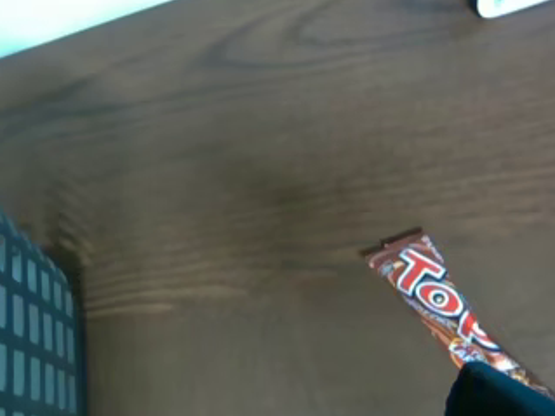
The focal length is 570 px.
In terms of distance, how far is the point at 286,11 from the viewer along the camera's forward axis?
23.09 inches

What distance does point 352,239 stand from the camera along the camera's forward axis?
1.574 ft

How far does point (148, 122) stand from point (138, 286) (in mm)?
170

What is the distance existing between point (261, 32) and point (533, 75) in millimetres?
247

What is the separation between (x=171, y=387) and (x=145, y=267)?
0.107m

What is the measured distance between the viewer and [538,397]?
3.42 inches

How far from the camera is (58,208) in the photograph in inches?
21.02

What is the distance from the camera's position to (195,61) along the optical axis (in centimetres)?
57.9

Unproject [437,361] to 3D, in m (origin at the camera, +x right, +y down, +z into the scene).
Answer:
(0.111, 0.110, 0.435)

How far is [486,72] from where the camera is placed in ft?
1.722

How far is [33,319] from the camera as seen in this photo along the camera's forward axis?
372 mm

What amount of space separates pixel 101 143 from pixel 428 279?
332mm

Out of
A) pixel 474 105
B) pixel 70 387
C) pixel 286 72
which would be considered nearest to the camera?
pixel 70 387

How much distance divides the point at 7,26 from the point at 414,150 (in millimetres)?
460

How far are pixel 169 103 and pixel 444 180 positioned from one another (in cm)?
26.6

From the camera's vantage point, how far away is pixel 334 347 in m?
0.448

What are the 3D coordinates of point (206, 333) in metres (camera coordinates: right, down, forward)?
(-0.060, 0.103, 0.465)

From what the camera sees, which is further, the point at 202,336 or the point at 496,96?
the point at 496,96

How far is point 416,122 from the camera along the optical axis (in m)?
0.514

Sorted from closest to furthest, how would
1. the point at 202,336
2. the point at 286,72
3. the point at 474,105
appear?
the point at 202,336 < the point at 474,105 < the point at 286,72

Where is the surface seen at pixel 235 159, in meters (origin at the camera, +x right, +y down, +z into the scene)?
(-0.041, -0.045, 0.526)

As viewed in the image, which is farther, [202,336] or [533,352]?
[202,336]
